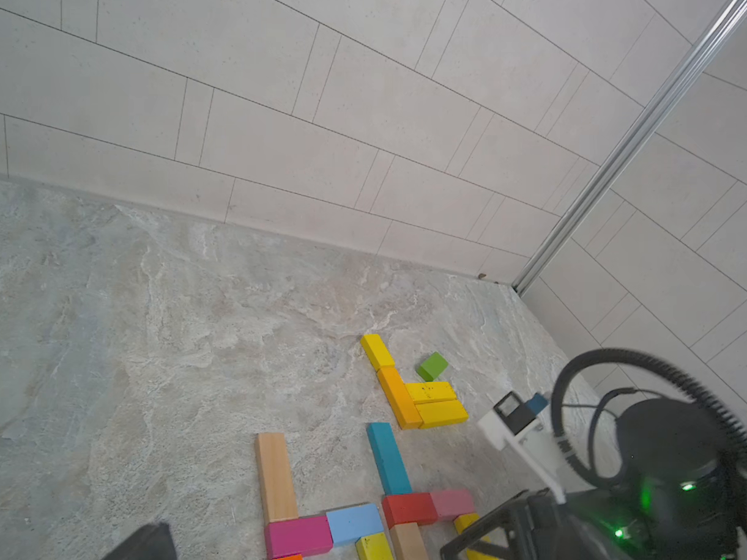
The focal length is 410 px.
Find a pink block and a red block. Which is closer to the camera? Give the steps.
Pink block: at (300, 535), depth ≈ 37.5 cm
Red block: at (405, 509), depth ≈ 45.0 cm
Depths: 37.5 < 45.0
Closer to the camera: pink block
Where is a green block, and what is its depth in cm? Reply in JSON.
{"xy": [434, 364], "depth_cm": 65.2}
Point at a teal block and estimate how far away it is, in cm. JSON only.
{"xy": [390, 463], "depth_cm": 48.4}
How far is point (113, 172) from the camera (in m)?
0.61
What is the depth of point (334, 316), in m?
0.64
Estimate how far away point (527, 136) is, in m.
0.83
